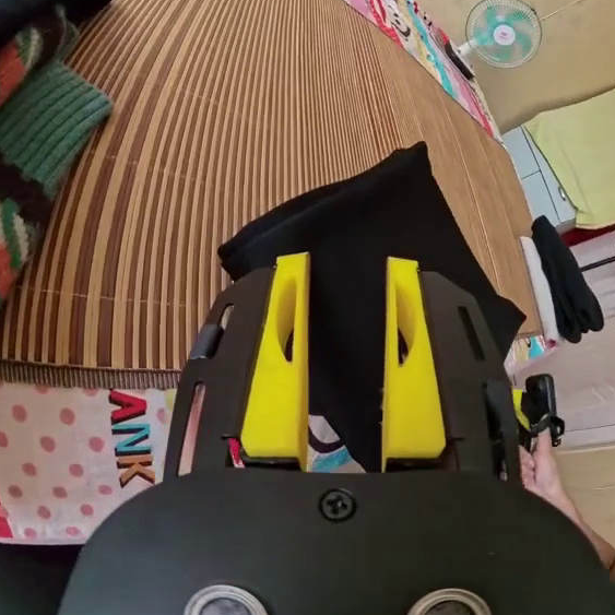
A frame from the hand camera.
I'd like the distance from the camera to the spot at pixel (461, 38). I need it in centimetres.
117.8 centimetres

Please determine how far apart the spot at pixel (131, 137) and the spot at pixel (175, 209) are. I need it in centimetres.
7.4 centimetres

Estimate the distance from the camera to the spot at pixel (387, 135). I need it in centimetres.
45.4 centimetres

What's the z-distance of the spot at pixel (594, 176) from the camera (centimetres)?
140.4 centimetres

